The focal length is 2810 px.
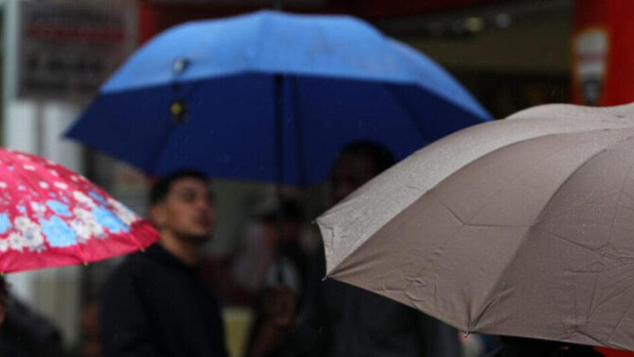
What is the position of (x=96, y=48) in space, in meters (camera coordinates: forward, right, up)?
(21.14, -1.66, 0.98)

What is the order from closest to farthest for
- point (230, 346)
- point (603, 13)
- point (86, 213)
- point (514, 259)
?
point (514, 259) < point (86, 213) < point (603, 13) < point (230, 346)

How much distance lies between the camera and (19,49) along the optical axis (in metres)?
20.5

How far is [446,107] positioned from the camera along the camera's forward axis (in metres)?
13.7

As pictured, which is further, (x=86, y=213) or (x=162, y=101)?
(x=162, y=101)

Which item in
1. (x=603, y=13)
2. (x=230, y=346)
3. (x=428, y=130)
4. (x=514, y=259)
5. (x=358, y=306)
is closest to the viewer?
(x=514, y=259)

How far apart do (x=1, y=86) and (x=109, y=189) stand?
3.08m

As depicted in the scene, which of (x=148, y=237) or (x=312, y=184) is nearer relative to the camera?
(x=148, y=237)

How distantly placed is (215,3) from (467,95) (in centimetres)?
807

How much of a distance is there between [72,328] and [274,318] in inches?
433

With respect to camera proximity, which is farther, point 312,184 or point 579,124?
point 312,184

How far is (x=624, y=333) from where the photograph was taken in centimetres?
698

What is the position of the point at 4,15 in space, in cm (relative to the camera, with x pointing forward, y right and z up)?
(2417, -269, 140)

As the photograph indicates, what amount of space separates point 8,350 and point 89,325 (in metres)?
8.80

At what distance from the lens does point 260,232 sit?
24.1 metres

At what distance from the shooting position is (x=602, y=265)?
283 inches

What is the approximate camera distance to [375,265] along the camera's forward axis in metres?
7.88

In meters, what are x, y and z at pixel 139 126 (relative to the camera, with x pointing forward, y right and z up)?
(14.84, -0.94, 0.28)

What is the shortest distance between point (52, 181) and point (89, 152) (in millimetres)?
15802

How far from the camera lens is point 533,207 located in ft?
24.5

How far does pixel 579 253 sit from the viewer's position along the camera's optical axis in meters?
7.23

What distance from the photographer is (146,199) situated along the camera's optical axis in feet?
77.7

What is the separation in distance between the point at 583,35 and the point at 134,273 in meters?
5.07
